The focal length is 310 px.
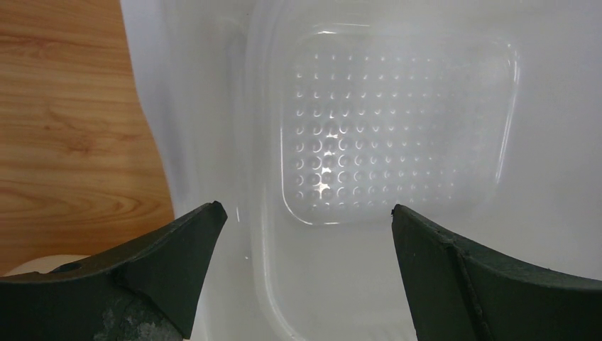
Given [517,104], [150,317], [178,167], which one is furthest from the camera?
[517,104]

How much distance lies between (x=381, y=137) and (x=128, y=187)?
261 mm

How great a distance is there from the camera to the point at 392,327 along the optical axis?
24.0cm

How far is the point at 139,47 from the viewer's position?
136 millimetres

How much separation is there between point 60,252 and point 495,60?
0.494 meters

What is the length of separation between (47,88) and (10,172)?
81mm

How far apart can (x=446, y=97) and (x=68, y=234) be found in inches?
16.17

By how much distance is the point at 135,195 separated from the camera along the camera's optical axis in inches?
11.52

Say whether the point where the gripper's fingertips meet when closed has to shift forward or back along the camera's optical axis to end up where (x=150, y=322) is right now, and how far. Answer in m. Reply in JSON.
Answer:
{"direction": "back", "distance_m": 0.064}

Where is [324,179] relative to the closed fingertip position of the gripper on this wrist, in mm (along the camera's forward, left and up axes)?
(185, -21, 11)

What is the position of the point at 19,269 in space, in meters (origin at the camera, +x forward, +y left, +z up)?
(0.282, 0.266, -0.089)

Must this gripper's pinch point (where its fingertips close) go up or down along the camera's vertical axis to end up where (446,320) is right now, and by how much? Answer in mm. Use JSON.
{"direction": "down", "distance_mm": 27}

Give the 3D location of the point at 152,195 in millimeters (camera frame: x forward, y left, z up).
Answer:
(296, 149, -21)

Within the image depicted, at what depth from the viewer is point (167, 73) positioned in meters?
0.142

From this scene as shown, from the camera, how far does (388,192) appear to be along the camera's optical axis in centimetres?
36.0

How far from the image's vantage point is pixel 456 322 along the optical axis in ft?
0.281

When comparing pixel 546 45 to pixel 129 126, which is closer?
pixel 129 126

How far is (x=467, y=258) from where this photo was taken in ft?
0.273

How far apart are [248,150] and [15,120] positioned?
194 millimetres

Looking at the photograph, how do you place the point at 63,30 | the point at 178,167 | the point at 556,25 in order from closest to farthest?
the point at 178,167
the point at 63,30
the point at 556,25

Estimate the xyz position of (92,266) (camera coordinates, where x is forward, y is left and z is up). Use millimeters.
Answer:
(73, 52, -23)

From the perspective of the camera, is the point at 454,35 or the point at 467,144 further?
the point at 467,144

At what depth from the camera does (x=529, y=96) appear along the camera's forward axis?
0.344m

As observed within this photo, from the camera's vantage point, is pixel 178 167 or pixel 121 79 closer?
pixel 178 167

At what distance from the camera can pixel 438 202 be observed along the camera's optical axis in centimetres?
38.3

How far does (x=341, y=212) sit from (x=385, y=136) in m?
0.098

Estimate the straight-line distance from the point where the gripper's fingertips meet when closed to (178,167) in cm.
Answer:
6.7
